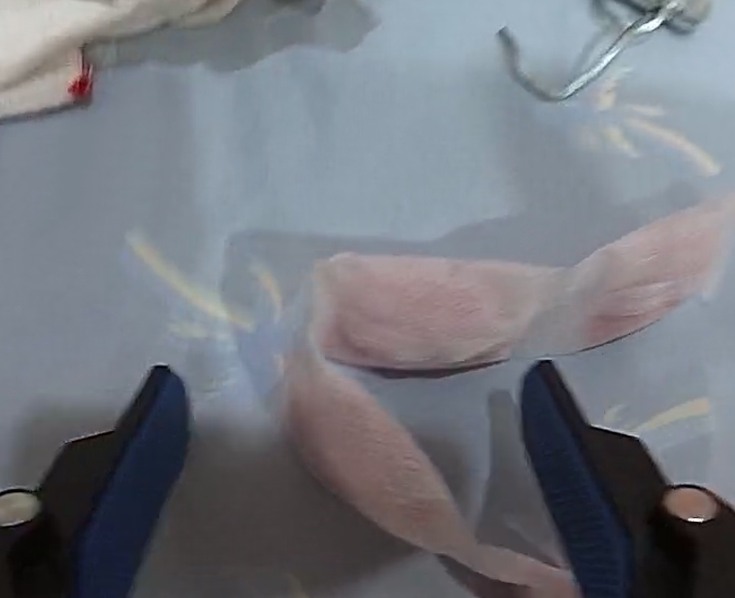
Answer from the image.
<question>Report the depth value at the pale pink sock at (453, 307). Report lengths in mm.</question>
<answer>138 mm.</answer>
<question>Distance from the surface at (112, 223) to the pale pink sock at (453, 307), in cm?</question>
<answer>7.6 cm.</answer>
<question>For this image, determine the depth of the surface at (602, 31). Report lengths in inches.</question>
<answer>7.4 in.</answer>
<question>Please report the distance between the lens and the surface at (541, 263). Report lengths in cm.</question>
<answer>15.5 cm.</answer>
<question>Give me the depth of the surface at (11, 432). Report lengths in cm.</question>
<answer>12.2 cm.</answer>
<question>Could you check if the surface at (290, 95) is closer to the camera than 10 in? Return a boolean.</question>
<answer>True</answer>
